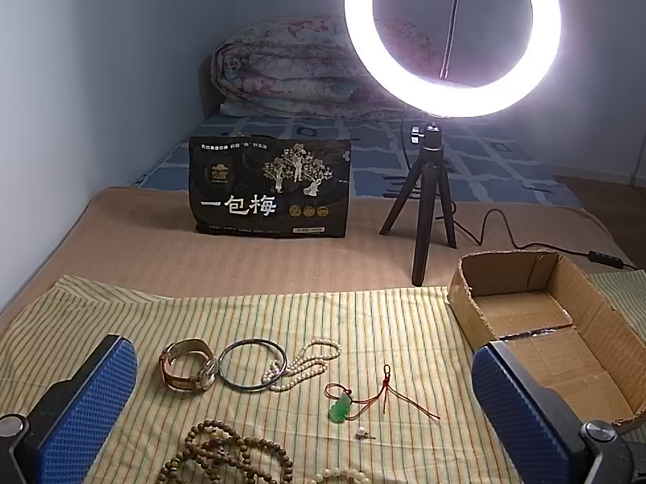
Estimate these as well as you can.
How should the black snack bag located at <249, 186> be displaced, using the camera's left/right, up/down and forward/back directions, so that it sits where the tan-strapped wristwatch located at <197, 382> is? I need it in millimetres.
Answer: left: 22, down: 205, back: 234
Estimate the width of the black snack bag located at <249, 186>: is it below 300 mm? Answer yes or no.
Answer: Yes
